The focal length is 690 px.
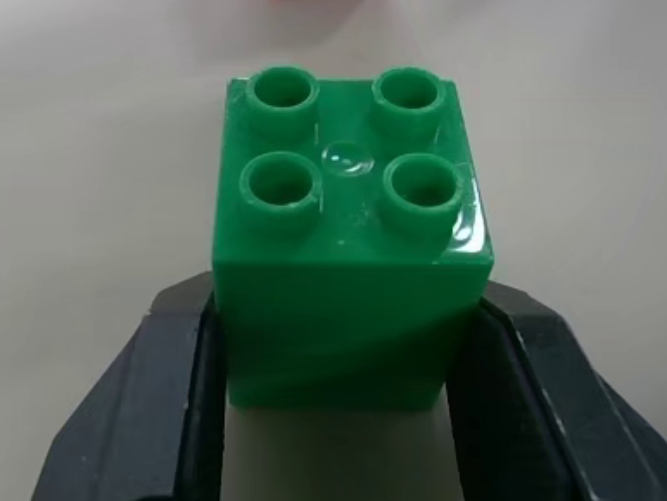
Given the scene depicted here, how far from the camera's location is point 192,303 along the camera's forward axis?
0.08 m

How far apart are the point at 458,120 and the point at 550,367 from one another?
36 mm

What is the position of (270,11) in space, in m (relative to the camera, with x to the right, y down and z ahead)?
(-0.017, -0.063, 0.177)

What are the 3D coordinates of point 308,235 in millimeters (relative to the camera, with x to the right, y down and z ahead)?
(-3, -2, 80)

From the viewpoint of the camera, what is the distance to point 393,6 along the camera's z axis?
0.18 m

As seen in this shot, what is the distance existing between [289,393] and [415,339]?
19 mm

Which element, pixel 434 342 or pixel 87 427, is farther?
pixel 434 342

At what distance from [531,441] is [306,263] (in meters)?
0.03

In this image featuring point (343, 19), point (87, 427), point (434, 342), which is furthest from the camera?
point (343, 19)

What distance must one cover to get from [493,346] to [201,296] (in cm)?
3.6

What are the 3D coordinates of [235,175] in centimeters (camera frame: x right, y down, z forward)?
(-1.2, -0.9, 8.5)

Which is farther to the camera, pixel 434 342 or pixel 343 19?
pixel 343 19

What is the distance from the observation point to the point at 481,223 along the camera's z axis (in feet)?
0.27

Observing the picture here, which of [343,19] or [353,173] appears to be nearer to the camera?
[353,173]

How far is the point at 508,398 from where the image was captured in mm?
75

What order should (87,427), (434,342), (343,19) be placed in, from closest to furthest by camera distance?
(87,427) → (434,342) → (343,19)

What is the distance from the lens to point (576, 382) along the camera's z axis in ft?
0.23

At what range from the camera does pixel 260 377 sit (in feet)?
0.32

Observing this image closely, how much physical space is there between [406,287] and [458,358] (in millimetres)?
18

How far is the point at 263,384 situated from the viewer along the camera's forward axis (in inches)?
3.81

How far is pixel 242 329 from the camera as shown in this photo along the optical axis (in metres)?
0.09

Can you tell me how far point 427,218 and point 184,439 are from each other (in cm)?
3.5

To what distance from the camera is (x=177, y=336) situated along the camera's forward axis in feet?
0.25
